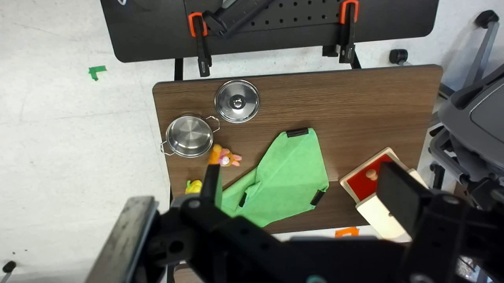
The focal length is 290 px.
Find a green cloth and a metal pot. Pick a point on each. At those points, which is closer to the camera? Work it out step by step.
Green cloth: pixel (288, 172), depth ~ 75.2 cm
Metal pot: pixel (189, 136), depth ~ 67.8 cm
Comparison: 67.8 < 75.2
Answer: metal pot
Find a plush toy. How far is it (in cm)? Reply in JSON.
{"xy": [223, 157], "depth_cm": 69.3}
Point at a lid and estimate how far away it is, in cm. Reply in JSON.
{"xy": [237, 101], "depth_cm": 65.4}
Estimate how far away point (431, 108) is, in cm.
70.2
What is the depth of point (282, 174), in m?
0.753
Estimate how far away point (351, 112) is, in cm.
68.8
